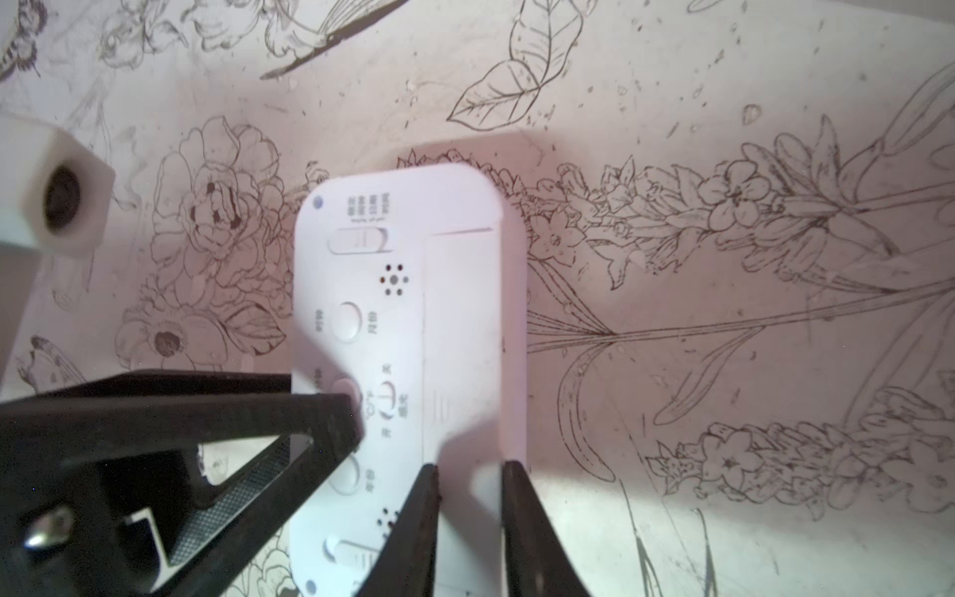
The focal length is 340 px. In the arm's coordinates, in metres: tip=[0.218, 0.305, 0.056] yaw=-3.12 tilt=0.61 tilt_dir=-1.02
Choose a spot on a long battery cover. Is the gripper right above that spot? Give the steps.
Long battery cover: pixel (460, 335)
Where the gripper would land: (471, 484)
Gap right in the picture ≈ -0.003 m
Gap up in the picture ≈ 0.039 m
Picture right, in the arm's axes = (cos(yaw), sin(yaw)) = (cos(-3.12), sin(-3.12)) = (-1.000, -0.022)
Picture up, in the arm's axes = (-sin(yaw), cos(yaw)) = (0.022, -1.000)
Move = gap right · picture right + gap up · picture up = -0.003 · (-1.000, -0.022) + 0.039 · (0.022, -1.000) = (0.004, -0.039) m
Goal = tip + move = (0.218, 0.305) + (0.004, -0.039) = (0.222, 0.266) m
Distance to move = √(0.004² + (-0.039)²) = 0.039 m
Lined up (within 0.02 m)? 0.039 ≥ 0.02, so no
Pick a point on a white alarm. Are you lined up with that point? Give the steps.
White alarm: pixel (392, 310)
Where the gripper would land: (471, 484)
Gap right in the picture ≈ -0.025 m
Gap up in the picture ≈ 0.046 m
Picture right, in the arm's axes = (cos(yaw), sin(yaw)) = (cos(-3.12), sin(-3.12)) = (-1.000, -0.022)
Picture up, in the arm's axes = (-sin(yaw), cos(yaw)) = (0.022, -1.000)
Move = gap right · picture right + gap up · picture up = -0.025 · (-1.000, -0.022) + 0.046 · (0.022, -1.000) = (0.026, -0.045) m
Goal = tip + move = (0.218, 0.305) + (0.026, -0.045) = (0.244, 0.260) m
Distance to move = √(0.026² + (-0.045)²) = 0.052 m
Lined up (within 0.02 m)? 0.052 ≥ 0.02, so no
